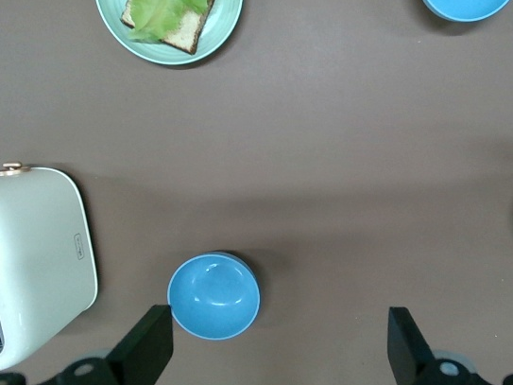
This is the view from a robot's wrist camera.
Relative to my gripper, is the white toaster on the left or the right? left
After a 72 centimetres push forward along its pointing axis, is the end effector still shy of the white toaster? no
